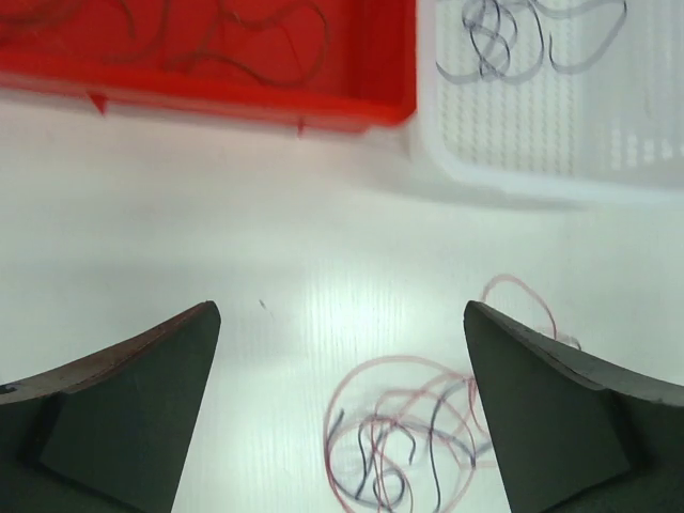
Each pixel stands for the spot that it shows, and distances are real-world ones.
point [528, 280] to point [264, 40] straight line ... 32.1 centimetres
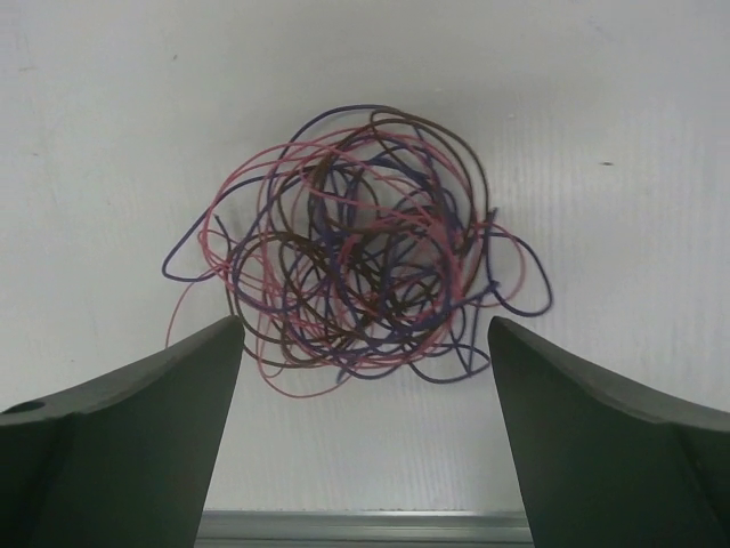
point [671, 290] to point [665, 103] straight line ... 8.6 centimetres
